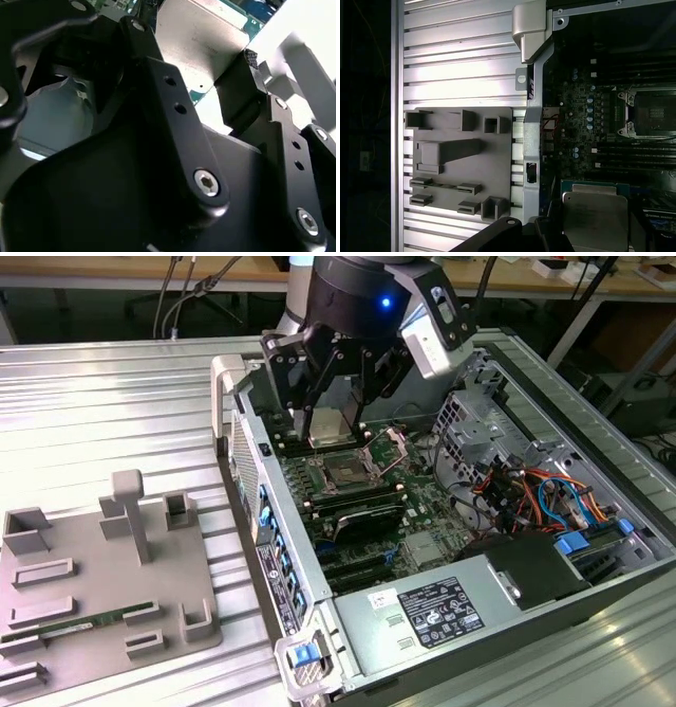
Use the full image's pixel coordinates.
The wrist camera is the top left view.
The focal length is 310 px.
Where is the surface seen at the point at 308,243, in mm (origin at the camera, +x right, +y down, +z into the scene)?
(33, 27, 73)

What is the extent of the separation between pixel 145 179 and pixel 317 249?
0.044m

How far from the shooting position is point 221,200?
0.068 meters

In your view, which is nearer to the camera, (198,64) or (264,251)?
(264,251)

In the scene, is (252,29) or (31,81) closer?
(31,81)

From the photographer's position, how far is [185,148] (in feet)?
0.240

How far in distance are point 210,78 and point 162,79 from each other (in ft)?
0.266

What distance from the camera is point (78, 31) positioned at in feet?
0.338

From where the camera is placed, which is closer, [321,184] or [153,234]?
[153,234]

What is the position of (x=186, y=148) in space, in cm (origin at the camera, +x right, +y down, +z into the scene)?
(0.4, 0.5, 7.3)

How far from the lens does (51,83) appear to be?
110 mm

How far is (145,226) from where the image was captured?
0.214 ft

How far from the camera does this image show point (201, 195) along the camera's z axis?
0.066m

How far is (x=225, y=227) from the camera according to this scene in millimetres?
74

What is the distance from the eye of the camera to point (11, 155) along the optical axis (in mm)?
69
